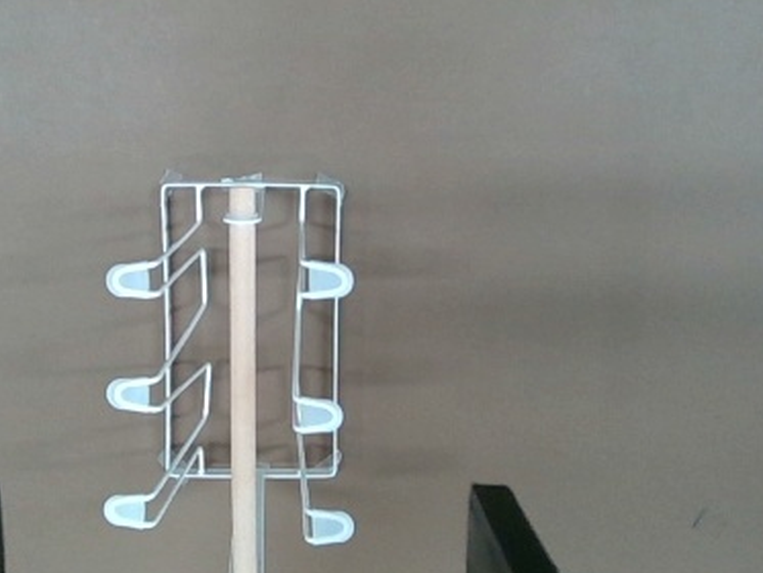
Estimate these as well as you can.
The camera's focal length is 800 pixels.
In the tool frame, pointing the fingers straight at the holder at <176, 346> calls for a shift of 6.9 cm to the left and 5.8 cm down.
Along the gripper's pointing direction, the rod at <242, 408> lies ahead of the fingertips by 26.8 cm.
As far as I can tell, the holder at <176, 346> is 58.1 cm from the camera.
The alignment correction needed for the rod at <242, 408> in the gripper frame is 1.3 cm to the left and 5.8 cm down.
